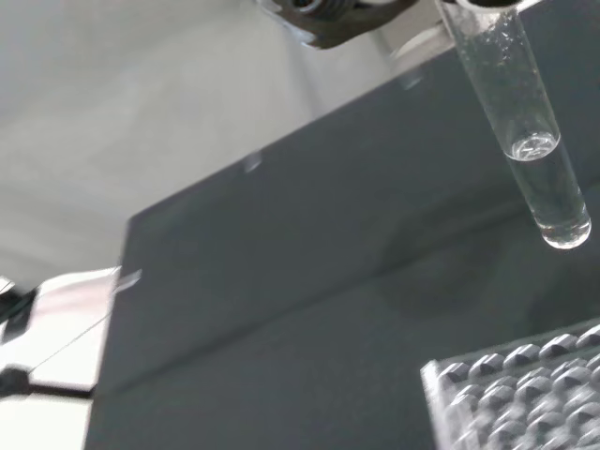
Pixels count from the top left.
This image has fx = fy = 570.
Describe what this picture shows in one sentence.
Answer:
A clear test tube partly filled with colourless liquid is held above a dark grey surface, with a clear, bumpy plastic item in the lower right corner.
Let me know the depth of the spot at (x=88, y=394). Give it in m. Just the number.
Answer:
0.696
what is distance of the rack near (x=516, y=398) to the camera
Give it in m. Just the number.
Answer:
0.434
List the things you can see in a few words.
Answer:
Test tube, clear liquid, bumpy clear plastic item, dark surface.
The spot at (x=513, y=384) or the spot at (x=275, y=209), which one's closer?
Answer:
spot at (x=513, y=384)
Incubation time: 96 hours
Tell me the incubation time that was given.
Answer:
The incubation time is 96 hours.
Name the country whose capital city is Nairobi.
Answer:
Nairobi is the capital city of Kenya.
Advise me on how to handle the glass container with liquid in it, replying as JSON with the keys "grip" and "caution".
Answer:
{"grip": "Hold it gently near the top with light, steady pressure.", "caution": "Keep it upright and move slowly so the liquid doesn't spill and the glass doesn't break."}
